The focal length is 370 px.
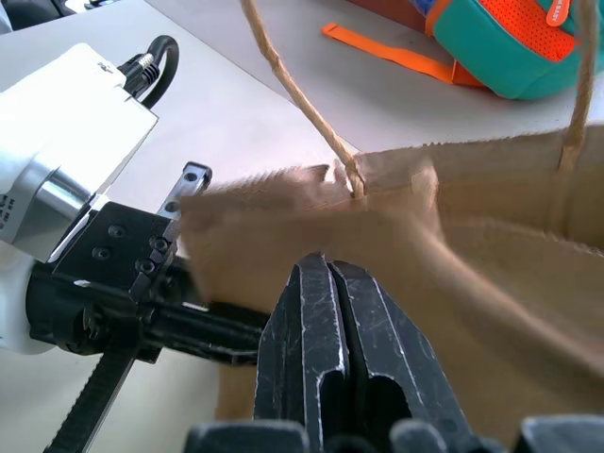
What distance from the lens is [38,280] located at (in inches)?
4.91

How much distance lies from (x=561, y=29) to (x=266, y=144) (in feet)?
0.81

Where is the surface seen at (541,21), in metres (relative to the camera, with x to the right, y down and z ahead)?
(0.189, -0.160, 0.286)

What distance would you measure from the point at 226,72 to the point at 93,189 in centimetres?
31.6

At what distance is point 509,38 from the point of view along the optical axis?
297 millimetres

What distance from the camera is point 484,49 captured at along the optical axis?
31.2cm

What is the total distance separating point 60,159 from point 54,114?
0.46 inches

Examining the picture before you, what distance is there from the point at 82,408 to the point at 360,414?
4.11 inches

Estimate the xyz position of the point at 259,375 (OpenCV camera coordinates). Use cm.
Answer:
(-0.6, 2.4, 6.1)

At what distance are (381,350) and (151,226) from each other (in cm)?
10.2

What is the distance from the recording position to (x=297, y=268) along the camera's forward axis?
8.1cm

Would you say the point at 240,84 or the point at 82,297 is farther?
the point at 240,84

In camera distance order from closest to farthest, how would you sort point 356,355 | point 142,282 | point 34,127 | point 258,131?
1. point 356,355
2. point 34,127
3. point 142,282
4. point 258,131

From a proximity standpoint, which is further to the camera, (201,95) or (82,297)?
(201,95)

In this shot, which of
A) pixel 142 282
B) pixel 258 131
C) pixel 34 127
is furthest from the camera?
pixel 258 131

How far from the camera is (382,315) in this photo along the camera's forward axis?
69 mm

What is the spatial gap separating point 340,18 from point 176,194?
409 mm

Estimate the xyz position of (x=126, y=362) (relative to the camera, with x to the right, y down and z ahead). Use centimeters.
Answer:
(-6.1, 4.9, 13.2)

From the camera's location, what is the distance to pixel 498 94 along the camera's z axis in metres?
0.34

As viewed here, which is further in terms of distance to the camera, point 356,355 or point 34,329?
point 34,329

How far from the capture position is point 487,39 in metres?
0.31

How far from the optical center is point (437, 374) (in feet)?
0.20

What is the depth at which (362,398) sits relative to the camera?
6.0 cm
